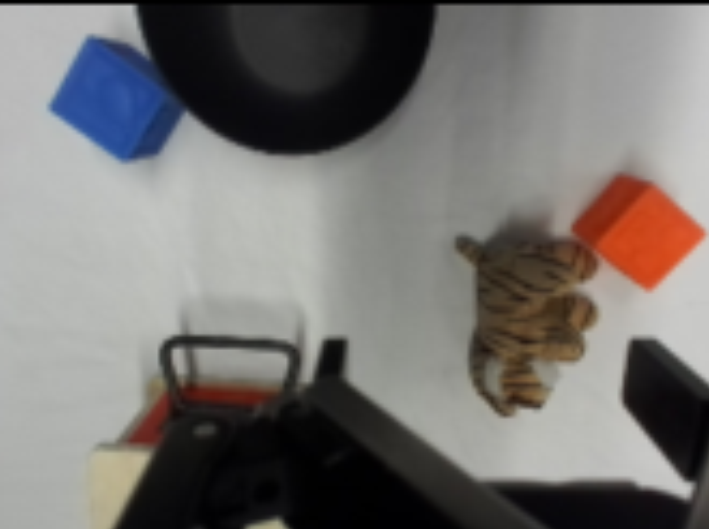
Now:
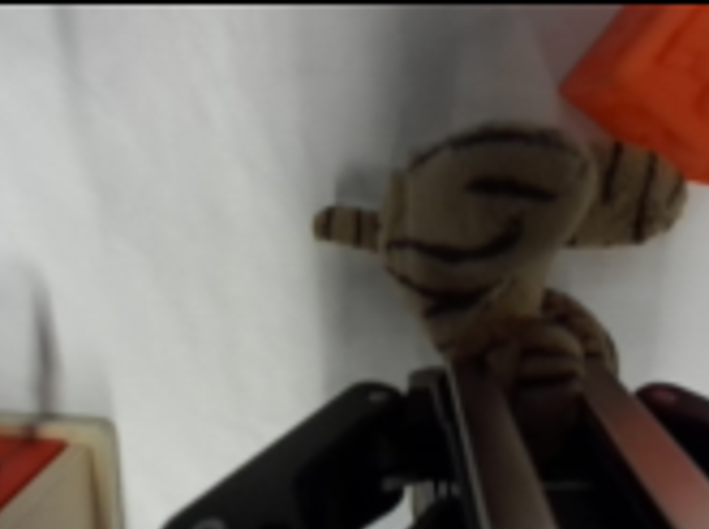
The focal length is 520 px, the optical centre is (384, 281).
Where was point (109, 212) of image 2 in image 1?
[343, 282]
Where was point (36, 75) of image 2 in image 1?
[316, 217]
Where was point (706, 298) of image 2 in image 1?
[640, 328]
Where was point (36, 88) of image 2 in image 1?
[315, 223]
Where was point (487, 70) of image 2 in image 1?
[537, 220]
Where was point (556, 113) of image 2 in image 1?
[569, 240]
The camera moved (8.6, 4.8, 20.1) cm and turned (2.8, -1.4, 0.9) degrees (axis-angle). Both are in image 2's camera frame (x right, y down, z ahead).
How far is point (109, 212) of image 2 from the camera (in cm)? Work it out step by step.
Same point in image 1: (343, 282)
Lens distortion: small
Without the rotation = (343, 282) rotated by (-2.8, 1.4, -0.9) degrees = (356, 308)
Parallax in x = 356 − 109 = 247 px
Pixels from centre = 356 − 384 = -28 px
Depth = (focal length × move right − pixels from centre × move ahead) ÷ parallax = (520 × 8.6 − (-28) × 20.1) ÷ 247 = (4472 − (-562.8)) ÷ 247 = 5034.8 ÷ 247 = 20.4 cm
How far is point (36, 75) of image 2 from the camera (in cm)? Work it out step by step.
Same point in image 1: (316, 217)
Lens distortion: small
Without the rotation = (316, 217) rotated by (-2.8, 1.4, -0.9) degrees = (328, 244)
Parallax in x = 328 − 36 = 292 px
Pixels from centre = 328 − 384 = -56 px
Depth = (focal length × move right − pixels from centre × move ahead) ÷ parallax = (520 × 8.6 − (-56) × 20.1) ÷ 292 = (4472 − (-1125.6)) ÷ 292 = 5597.6 ÷ 292 = 19.2 cm
